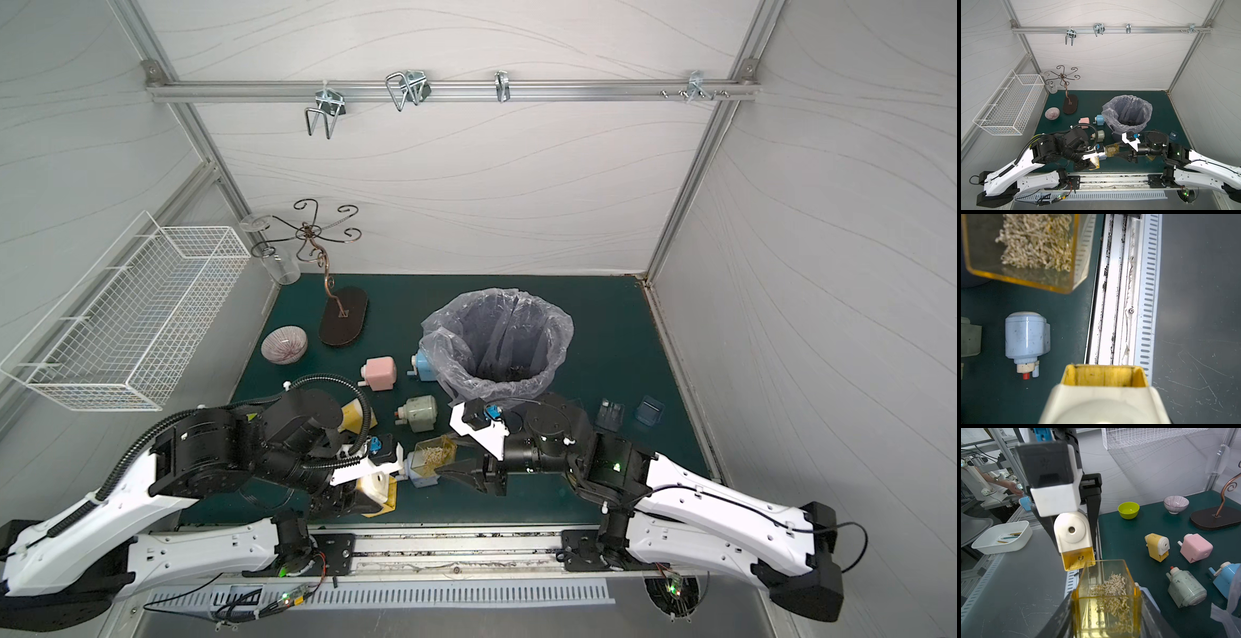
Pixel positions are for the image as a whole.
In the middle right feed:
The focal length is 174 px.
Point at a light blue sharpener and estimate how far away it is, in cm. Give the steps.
Location: (1027, 336)
Opposite edges: (1027, 311), (1027, 379)
Size in the image = 379 - 311 = 68 px
True size ≈ 9.6 cm
Distance from the camera = focal length · true size / size in the image = 174 · 9.6 / 68 = 24.6 cm
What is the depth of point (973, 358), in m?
0.316
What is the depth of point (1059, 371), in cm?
32.9
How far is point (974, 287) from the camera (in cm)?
33.4
